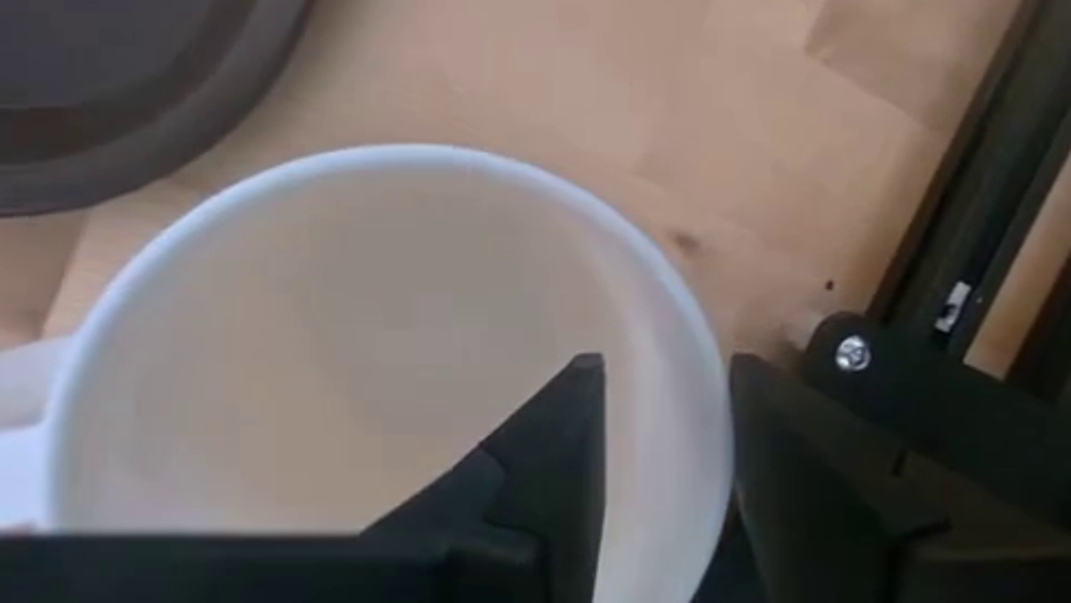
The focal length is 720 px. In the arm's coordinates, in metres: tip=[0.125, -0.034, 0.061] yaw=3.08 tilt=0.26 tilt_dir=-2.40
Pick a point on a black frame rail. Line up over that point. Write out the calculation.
Black frame rail: at (990, 186)
Going straight down, the gripper lands at: (579, 285)
Gap right in the picture ≈ 0.109 m
Gap up in the picture ≈ 0.026 m
Picture right, in the arm's axes = (cos(yaw), sin(yaw)) = (cos(3.08), sin(3.08)) = (-0.998, 0.062)
Picture up, in the arm's axes = (-sin(yaw), cos(yaw)) = (-0.062, -0.998)
Move = gap right × picture right + gap up × picture up = 0.109 × (-0.998, 0.062) + 0.026 × (-0.062, -0.998) = (-0.110, -0.019) m
New position = tip + move = (0.125, -0.034) + (-0.110, -0.019) = (0.015, -0.053) m
Distance to move = √((-0.110)² + (-0.019)²) = 0.112 m
Lined up to begin with (within 0.02 m)? 0.112 ≥ 0.02, so no
